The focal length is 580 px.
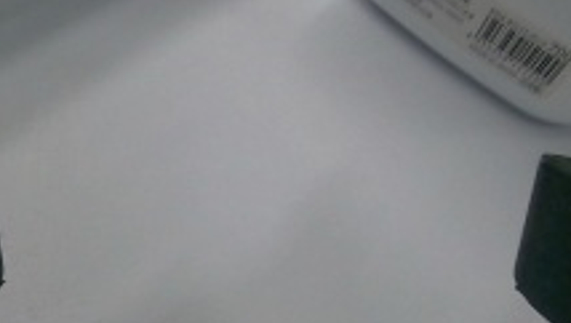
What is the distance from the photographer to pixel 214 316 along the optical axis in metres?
0.142

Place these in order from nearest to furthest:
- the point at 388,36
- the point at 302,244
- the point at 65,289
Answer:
the point at 65,289 → the point at 302,244 → the point at 388,36

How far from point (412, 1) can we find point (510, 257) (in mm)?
88

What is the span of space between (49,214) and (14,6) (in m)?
0.081

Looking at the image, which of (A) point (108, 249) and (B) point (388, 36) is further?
(B) point (388, 36)

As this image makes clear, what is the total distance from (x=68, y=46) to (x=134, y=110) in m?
0.034

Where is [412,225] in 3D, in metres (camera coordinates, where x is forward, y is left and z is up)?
(0.168, -0.035, -0.018)

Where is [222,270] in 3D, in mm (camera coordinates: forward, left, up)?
(149, 17, -29)

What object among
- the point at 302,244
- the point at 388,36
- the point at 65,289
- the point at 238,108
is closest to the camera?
the point at 65,289

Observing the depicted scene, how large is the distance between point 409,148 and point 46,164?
0.108 metres

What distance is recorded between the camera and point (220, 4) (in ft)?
0.672

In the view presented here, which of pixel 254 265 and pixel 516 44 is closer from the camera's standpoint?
pixel 254 265

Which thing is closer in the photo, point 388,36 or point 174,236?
point 174,236

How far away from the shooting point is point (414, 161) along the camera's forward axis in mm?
182

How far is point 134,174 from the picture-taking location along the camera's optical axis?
16.0cm

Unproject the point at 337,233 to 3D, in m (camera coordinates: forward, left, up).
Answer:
(0.162, -0.014, -0.020)

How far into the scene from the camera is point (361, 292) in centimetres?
15.4

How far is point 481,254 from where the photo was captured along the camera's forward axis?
0.167 m

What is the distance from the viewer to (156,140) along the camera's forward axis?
168mm

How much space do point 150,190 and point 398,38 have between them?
0.347 ft

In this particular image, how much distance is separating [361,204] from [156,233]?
0.194 ft

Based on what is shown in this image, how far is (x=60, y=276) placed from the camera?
0.140 metres

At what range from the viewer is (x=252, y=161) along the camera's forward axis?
0.558 feet
